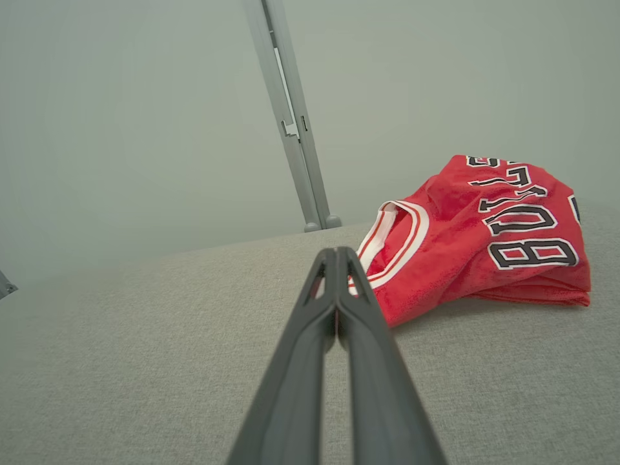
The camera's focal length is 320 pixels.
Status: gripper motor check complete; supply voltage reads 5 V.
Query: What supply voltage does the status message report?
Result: 5 V
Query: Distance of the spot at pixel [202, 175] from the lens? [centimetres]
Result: 76.8
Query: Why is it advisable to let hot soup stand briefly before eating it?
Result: Letting it stand allows it to cool, which reduces the risk of burning one's mouth.
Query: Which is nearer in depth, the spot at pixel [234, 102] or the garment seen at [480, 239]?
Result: garment seen at [480, 239]
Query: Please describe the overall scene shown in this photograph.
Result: A crumpled red jersey with black and white lettering lies on a grey, textured surface in front of a plain pale wall. A grey gripper extends into the view from the bottom, and a slanted metallic post stands in the background.
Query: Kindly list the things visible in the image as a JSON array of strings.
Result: ["red jersey", "grey textured surface", "pale wall", "metallic post", "grey gripper"]
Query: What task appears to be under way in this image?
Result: Possibly picking up or folding clothing
